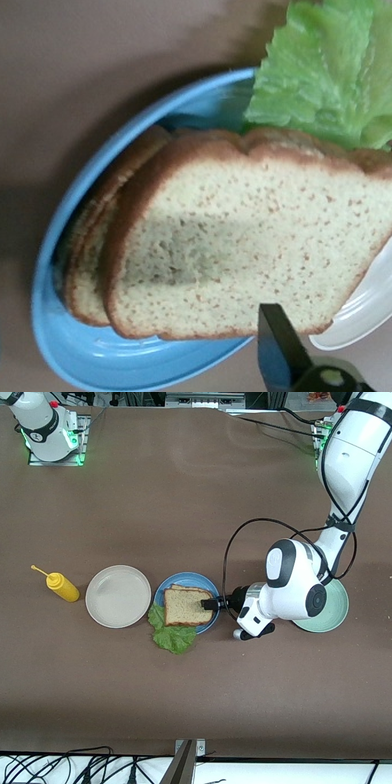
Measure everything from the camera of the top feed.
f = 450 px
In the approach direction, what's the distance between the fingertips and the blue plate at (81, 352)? 62 mm
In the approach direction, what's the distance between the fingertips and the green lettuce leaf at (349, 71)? 49 mm
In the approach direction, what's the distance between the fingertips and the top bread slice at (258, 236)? 31 mm
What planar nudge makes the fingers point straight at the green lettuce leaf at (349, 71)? Right: 100 mm, up: 92 mm
